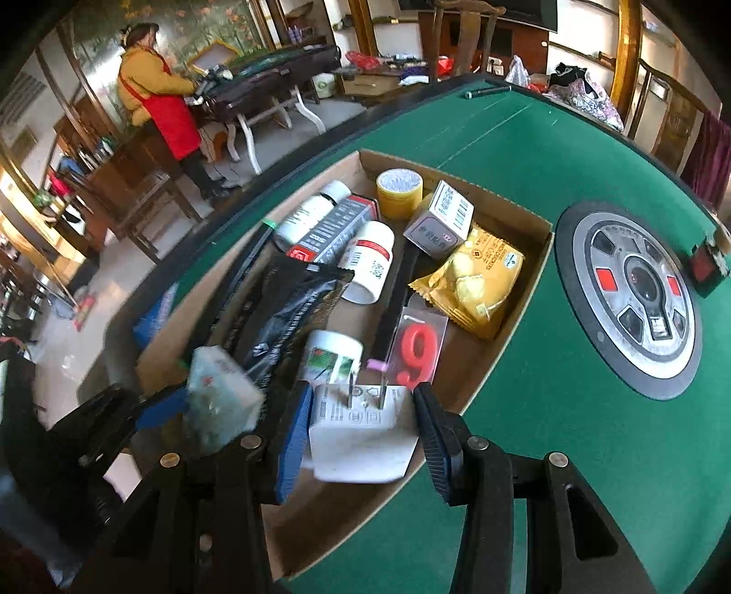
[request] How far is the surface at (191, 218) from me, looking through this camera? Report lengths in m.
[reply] About 1.586 m.
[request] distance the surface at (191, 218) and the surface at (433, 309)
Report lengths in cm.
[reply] approx 196.8 cm
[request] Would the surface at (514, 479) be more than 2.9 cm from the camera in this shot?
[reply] yes
